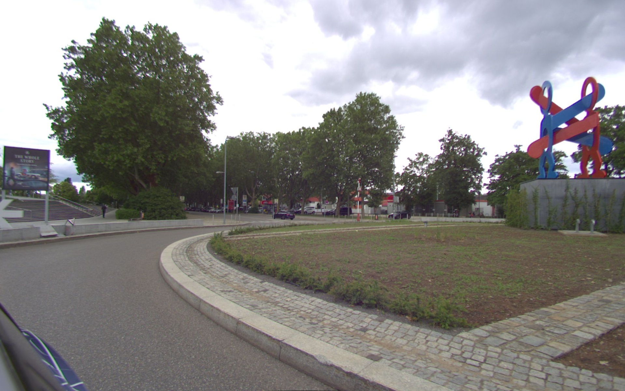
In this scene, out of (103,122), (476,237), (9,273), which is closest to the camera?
(9,273)

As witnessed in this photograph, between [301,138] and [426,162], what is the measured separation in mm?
27780

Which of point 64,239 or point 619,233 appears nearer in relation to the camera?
point 619,233

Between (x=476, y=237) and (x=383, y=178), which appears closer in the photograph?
(x=476, y=237)

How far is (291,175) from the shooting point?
71.0m

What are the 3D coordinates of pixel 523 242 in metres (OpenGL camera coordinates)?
(6.84, -1.50, -10.30)

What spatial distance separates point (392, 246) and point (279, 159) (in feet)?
209

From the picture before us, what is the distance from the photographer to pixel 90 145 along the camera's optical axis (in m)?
36.9

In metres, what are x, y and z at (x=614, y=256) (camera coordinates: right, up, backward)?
(7.56, -1.50, -8.01)

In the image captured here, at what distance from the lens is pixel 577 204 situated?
14.2 meters

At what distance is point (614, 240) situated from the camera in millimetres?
11438

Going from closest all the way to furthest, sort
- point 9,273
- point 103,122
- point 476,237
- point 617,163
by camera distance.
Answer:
point 9,273 → point 476,237 → point 103,122 → point 617,163

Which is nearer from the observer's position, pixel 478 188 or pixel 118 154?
pixel 118 154

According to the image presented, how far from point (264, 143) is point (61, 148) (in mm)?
47721

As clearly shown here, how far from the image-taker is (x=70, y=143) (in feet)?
117

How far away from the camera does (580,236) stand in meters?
12.7

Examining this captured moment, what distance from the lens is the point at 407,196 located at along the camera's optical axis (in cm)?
7283

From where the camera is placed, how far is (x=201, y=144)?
42.4 meters

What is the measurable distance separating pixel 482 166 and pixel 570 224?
49640 mm

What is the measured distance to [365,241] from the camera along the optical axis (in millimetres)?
11420

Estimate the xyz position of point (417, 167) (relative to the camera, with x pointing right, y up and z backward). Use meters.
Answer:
(23.25, 5.40, -68.59)

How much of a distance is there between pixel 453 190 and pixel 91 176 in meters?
61.0

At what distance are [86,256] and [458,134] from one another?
65140 mm
